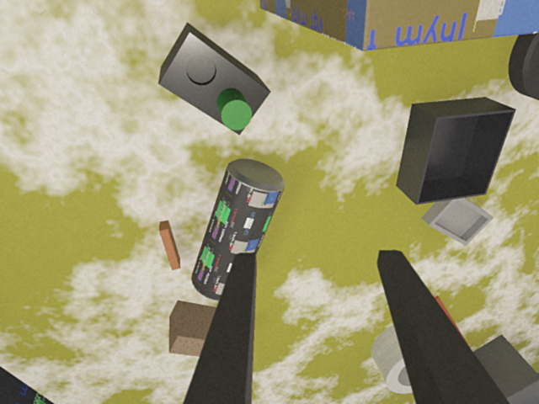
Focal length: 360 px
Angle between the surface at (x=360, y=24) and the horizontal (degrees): 90 degrees
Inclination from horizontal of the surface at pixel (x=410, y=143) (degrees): 90 degrees
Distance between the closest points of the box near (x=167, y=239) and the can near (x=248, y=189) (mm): 13mm
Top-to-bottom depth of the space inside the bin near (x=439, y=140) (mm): 37mm
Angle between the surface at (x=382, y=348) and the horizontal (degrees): 90 degrees
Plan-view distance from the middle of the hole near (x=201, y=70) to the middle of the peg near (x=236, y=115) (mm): 28mm
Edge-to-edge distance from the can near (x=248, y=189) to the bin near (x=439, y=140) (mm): 130mm
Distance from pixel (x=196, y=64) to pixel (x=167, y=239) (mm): 169mm
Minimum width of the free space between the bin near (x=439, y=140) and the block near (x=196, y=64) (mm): 151mm
